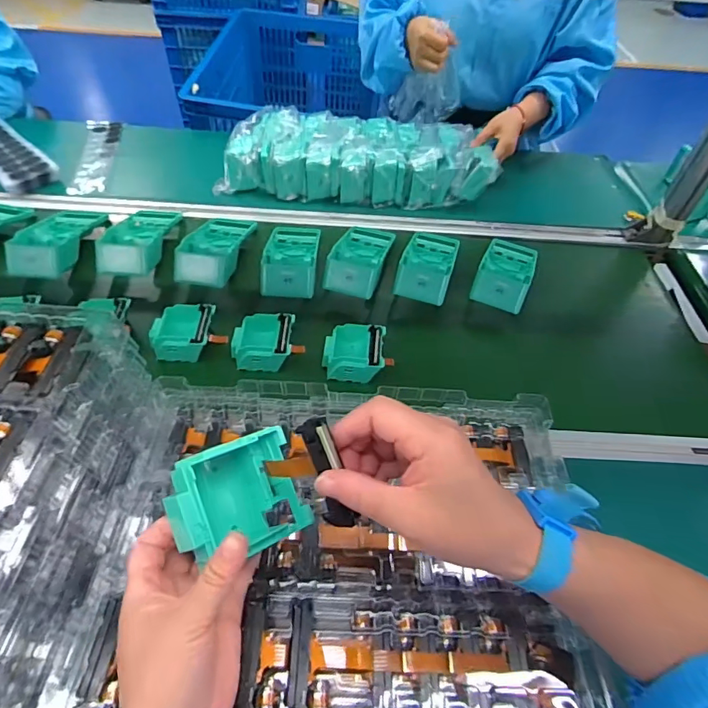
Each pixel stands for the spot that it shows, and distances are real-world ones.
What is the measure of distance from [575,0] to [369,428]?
1049 millimetres

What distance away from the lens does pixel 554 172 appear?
3.745ft

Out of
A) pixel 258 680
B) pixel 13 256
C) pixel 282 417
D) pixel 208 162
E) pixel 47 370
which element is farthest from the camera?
pixel 208 162

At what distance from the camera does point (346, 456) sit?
0.284m

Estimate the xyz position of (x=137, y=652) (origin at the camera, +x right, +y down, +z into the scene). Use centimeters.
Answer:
(-12.0, 16.5, 25.4)

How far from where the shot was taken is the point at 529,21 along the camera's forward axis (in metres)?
0.909

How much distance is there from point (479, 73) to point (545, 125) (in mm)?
179

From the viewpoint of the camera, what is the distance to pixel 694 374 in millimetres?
754

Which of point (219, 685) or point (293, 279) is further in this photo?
point (293, 279)

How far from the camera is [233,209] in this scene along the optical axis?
0.880m

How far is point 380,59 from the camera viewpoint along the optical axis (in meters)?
0.959

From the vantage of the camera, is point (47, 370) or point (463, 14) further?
point (463, 14)

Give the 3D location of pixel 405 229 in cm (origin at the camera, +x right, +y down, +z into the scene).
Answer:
(9.8, -23.4, 86.7)

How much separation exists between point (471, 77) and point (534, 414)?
2.792 feet

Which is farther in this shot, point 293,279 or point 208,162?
point 208,162

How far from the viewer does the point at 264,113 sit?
3.105ft

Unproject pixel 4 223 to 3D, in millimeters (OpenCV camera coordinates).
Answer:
(-589, -220, 776)

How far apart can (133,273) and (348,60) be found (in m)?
1.362

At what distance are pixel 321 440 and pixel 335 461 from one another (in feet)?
0.052

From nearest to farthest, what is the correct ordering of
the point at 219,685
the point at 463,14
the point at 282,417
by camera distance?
the point at 219,685
the point at 282,417
the point at 463,14

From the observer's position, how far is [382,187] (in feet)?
2.877

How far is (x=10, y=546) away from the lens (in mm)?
294

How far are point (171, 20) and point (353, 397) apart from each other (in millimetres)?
1738
